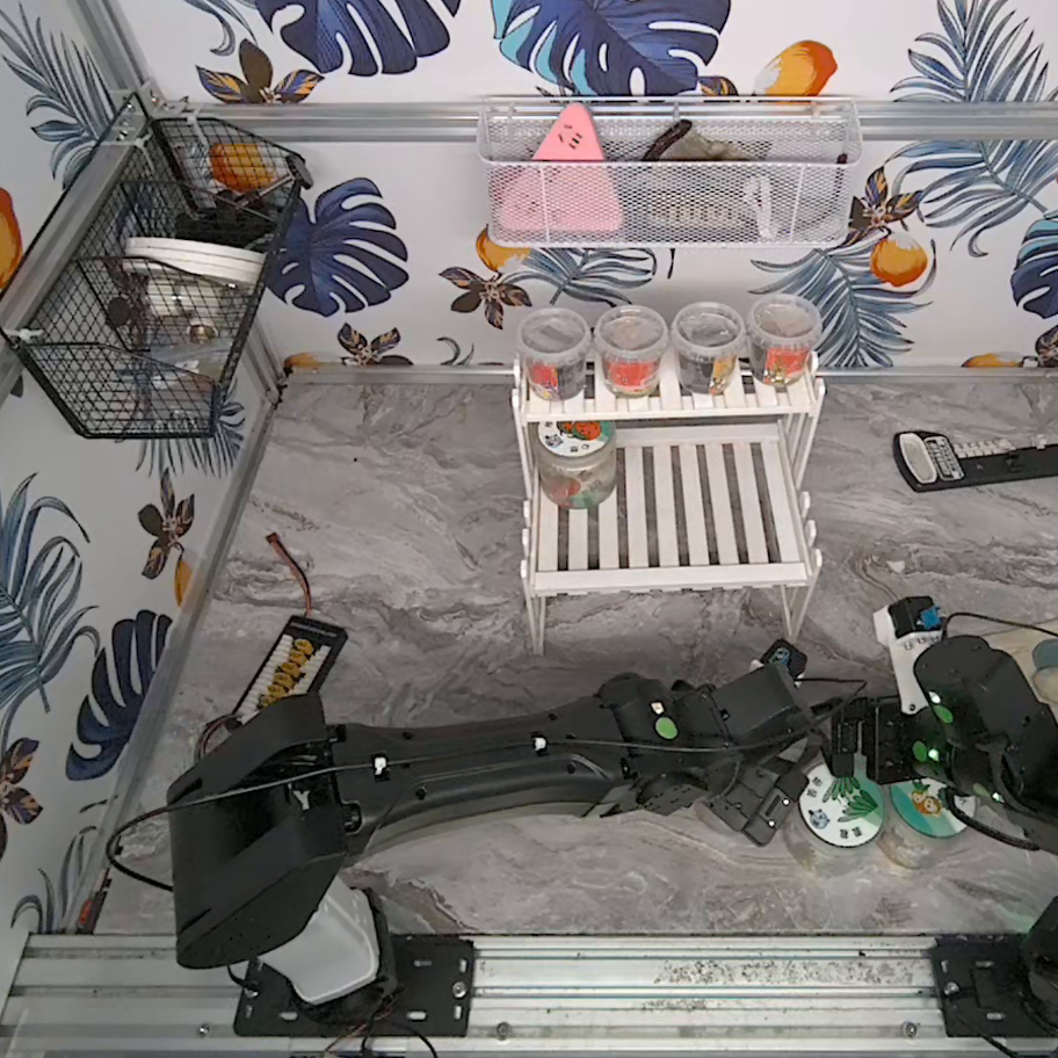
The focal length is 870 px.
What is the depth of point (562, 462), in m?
0.88
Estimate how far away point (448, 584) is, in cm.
102.8
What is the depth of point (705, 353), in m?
0.79
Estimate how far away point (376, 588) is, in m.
1.02
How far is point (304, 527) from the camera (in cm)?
107.8
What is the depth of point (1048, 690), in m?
0.93
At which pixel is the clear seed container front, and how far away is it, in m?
(631, 339), 0.798 m
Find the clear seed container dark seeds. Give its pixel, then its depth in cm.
(707, 338), 80.1 cm
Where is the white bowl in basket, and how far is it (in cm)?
(174, 268), 79.9 cm
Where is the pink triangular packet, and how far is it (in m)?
(567, 188), 0.962 m
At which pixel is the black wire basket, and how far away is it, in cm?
(129, 319), 94.6 cm
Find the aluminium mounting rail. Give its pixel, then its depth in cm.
(533, 987), 77.1 cm
